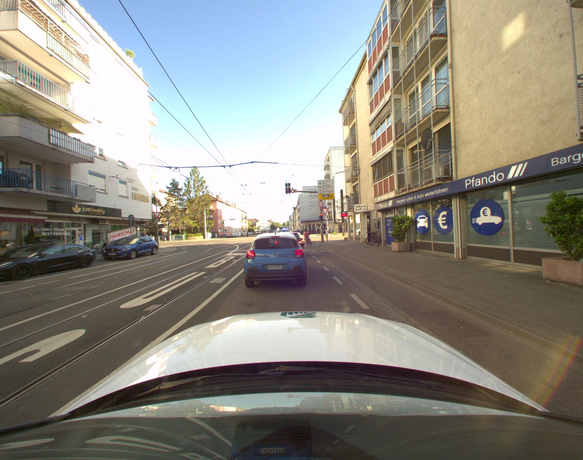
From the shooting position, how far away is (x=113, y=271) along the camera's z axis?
9544 mm

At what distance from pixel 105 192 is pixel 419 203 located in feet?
76.8

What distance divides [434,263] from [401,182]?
511cm

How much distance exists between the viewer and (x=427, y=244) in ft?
33.9

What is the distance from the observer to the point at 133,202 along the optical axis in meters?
21.4

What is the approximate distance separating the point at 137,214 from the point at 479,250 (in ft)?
87.4

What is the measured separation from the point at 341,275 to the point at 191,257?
10.9m

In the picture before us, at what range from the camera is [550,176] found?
609 centimetres

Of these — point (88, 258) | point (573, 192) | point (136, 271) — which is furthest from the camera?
point (88, 258)

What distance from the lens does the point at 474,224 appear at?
7676mm

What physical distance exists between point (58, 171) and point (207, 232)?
46.9 m

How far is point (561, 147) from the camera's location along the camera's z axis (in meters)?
5.15

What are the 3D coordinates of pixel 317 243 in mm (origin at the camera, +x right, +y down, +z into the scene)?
(2405, 1589, 24081)

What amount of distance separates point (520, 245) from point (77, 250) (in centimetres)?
1901

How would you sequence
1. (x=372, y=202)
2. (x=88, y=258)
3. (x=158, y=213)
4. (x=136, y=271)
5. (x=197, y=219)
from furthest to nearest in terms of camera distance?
(x=197, y=219) > (x=158, y=213) > (x=372, y=202) > (x=88, y=258) > (x=136, y=271)

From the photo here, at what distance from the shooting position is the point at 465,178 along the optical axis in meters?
7.29

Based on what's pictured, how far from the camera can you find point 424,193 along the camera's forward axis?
9.48m

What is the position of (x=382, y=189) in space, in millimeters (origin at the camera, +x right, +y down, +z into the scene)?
(5295, -2386, 13262)

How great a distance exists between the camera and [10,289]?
7139 millimetres

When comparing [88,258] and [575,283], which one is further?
[88,258]

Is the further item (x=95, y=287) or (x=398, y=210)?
(x=398, y=210)

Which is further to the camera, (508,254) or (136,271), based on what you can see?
(136,271)

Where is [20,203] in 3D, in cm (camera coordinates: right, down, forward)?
(-1549, -142, 1228)
